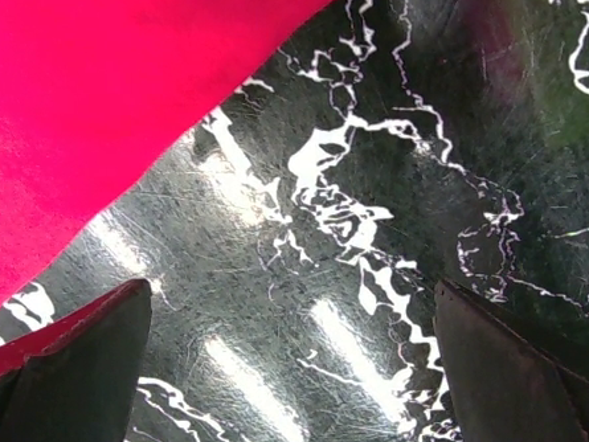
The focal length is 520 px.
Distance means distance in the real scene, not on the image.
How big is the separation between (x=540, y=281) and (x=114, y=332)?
0.16 m

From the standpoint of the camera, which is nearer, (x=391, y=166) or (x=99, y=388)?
(x=99, y=388)

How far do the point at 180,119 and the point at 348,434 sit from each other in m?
0.18

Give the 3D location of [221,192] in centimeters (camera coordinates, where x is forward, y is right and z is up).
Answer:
(18.3, -2.6, 1.0)

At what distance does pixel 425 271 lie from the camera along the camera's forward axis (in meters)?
0.20

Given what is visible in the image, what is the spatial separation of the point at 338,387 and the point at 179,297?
8.7 cm

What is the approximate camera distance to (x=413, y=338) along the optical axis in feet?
0.72

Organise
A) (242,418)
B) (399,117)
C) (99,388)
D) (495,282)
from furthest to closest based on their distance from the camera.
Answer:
1. (242,418)
2. (495,282)
3. (399,117)
4. (99,388)

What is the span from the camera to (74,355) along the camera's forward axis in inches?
3.91

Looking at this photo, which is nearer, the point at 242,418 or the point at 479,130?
the point at 479,130

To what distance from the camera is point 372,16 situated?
0.482ft

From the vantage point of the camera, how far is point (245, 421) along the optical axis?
261 mm

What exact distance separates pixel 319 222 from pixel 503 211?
6.5 cm

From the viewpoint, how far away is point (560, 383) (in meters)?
0.08

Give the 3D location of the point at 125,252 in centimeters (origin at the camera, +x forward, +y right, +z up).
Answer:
(20.0, -6.5, -1.2)

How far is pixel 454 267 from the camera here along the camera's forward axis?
0.649 ft

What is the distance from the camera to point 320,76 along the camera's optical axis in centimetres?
15.7

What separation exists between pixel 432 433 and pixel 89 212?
0.20 metres

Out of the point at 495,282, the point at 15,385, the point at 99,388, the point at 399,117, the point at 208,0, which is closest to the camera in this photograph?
the point at 15,385

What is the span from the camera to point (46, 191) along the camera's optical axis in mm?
181

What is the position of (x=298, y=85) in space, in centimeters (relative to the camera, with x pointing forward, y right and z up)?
(15.9, 0.1, 4.2)

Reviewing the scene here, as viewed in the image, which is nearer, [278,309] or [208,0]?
[208,0]

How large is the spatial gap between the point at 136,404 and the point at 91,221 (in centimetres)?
11.1
